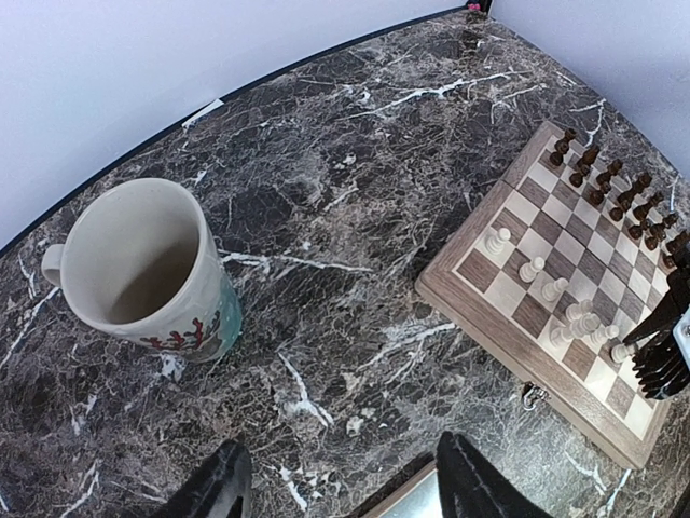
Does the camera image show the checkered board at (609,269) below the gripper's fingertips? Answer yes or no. No.
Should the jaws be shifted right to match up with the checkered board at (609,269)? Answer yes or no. yes
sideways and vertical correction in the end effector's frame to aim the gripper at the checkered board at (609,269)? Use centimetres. You'd move 27.0 cm right and 4.3 cm down.
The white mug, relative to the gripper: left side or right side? Easy: left.
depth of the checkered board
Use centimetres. It's 30.0 cm away.
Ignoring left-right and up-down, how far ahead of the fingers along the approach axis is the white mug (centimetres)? 15.5 cm forward.
